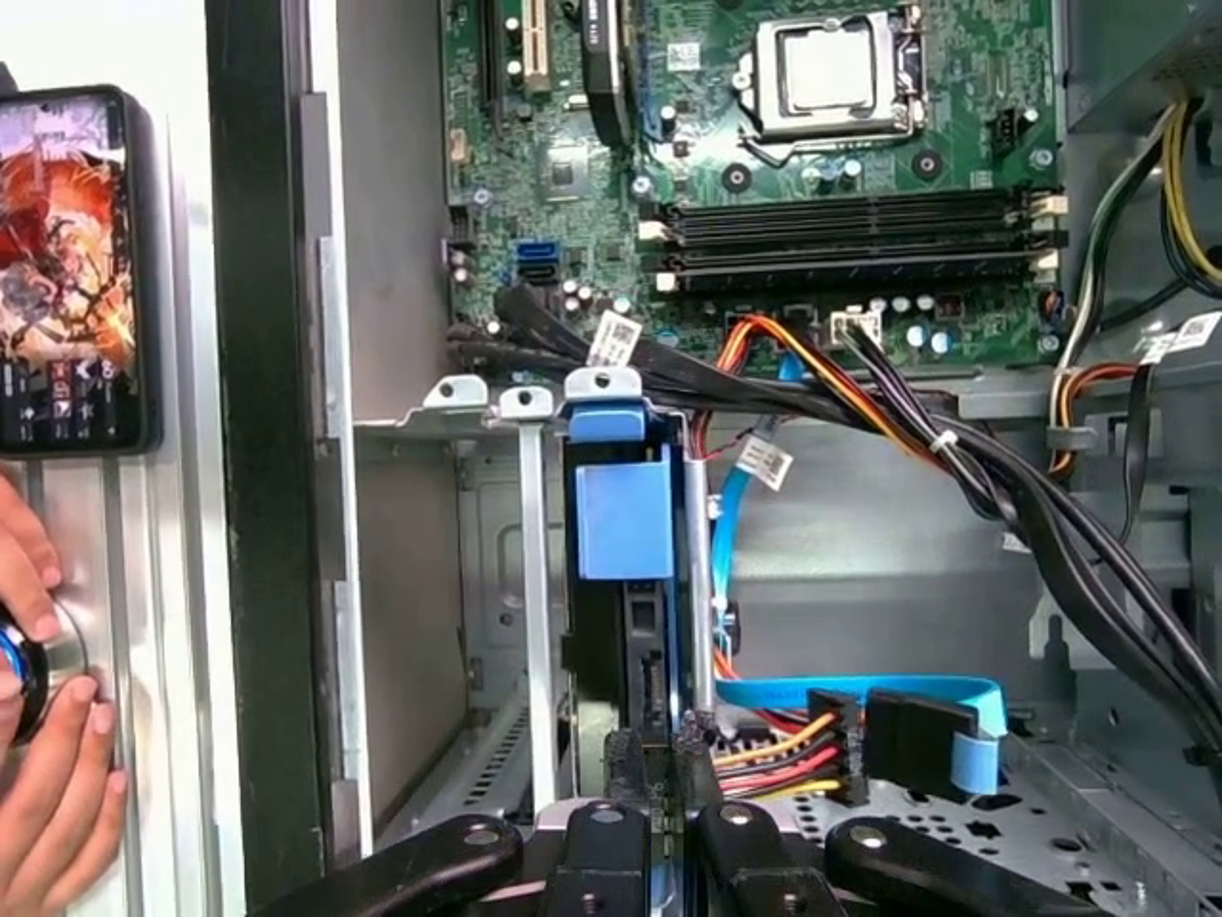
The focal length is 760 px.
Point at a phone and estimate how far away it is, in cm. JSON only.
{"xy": [67, 268], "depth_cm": 34.2}
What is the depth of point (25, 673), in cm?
33.4
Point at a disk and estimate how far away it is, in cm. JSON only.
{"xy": [629, 575], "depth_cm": 17.2}
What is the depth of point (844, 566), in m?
0.322
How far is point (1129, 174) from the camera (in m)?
0.283
